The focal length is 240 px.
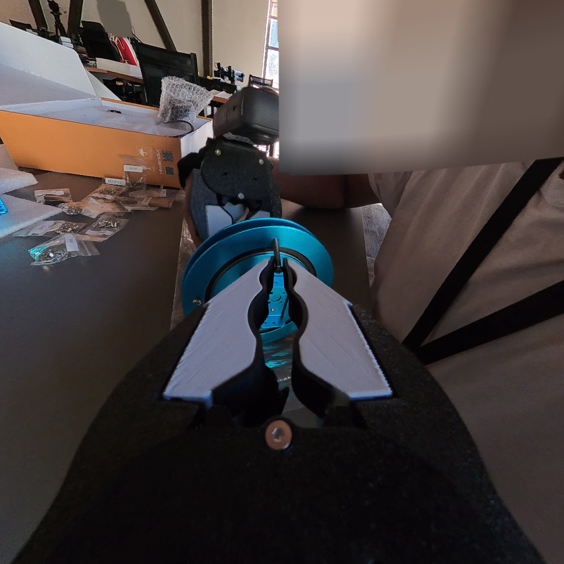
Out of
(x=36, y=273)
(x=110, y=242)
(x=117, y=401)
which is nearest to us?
(x=117, y=401)

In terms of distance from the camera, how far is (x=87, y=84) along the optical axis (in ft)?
1.946

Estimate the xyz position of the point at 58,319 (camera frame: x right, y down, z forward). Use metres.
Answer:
(-0.197, 0.033, 0.209)

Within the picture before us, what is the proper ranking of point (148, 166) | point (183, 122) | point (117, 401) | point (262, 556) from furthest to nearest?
point (183, 122) → point (148, 166) → point (117, 401) → point (262, 556)

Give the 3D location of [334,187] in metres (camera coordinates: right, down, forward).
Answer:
(0.098, -0.176, 0.442)

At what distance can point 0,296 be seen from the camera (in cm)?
21.5

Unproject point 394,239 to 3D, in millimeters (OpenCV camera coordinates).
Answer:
(143, -54, 299)

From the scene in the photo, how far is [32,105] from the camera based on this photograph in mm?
443

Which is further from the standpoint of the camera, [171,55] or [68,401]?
[171,55]

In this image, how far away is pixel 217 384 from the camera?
6.6 cm

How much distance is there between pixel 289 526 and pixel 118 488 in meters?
0.032

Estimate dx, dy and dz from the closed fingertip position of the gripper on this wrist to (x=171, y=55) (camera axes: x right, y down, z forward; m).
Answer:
(-0.815, -1.662, 1.595)

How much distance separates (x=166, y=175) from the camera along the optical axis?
44.1 centimetres

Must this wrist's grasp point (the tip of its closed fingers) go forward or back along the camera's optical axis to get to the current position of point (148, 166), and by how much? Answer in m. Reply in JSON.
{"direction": "forward", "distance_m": 0.276}

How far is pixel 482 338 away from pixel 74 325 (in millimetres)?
332

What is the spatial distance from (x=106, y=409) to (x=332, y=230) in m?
0.429

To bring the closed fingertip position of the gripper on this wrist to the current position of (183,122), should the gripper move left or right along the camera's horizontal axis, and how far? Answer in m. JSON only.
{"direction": "left", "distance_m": 0.234}

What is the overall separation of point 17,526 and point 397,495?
190mm

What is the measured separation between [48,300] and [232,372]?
254 mm

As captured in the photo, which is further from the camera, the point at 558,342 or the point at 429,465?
the point at 558,342

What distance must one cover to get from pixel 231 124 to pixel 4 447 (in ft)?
0.828

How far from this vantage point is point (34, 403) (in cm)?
15.9

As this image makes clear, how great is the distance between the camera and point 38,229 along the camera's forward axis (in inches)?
11.53

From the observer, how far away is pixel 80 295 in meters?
0.232

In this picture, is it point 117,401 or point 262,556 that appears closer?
point 262,556

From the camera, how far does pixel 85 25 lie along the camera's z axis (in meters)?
2.884

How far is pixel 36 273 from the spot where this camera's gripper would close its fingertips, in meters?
0.267
